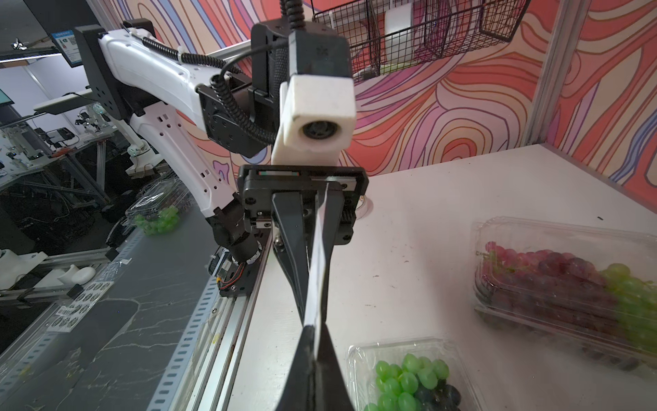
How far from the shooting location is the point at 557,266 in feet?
0.98

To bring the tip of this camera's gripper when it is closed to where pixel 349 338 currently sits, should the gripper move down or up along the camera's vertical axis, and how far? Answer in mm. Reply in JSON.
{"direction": "down", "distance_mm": 141}

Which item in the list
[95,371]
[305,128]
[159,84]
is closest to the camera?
[305,128]

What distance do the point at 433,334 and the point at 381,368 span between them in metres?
0.11

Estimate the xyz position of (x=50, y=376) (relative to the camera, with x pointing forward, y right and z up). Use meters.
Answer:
(0.429, -0.498, -0.300)

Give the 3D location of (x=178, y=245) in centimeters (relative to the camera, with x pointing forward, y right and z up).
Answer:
(64.8, -39.0, -10.5)

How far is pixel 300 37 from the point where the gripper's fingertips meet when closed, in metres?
0.13

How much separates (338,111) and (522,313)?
1.130ft

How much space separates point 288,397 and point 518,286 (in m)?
0.36

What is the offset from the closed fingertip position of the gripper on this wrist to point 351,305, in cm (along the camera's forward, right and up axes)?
(29.9, 5.8, -11.0)

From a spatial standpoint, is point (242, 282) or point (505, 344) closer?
point (505, 344)

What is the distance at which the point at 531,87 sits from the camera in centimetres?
59.3

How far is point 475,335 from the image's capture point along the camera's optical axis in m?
0.32

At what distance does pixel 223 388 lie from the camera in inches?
13.59

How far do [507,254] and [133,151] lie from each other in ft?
4.83

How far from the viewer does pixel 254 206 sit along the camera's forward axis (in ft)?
0.59

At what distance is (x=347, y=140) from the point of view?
12.5 centimetres

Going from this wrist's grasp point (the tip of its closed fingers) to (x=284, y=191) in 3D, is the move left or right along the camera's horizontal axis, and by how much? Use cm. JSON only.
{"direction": "left", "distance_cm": 2.5}

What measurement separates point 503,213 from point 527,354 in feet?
0.86

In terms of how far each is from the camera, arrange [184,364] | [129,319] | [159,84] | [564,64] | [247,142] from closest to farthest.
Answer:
[247,142] → [159,84] → [184,364] → [129,319] → [564,64]

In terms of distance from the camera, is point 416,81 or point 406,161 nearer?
point 416,81

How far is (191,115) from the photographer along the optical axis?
0.29 m

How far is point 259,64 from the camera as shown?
0.21 metres

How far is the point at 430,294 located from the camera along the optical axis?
1.237ft

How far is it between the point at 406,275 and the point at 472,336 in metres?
0.12

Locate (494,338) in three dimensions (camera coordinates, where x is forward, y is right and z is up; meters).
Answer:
(0.311, 0.240, -0.168)

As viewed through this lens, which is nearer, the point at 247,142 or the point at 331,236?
the point at 331,236
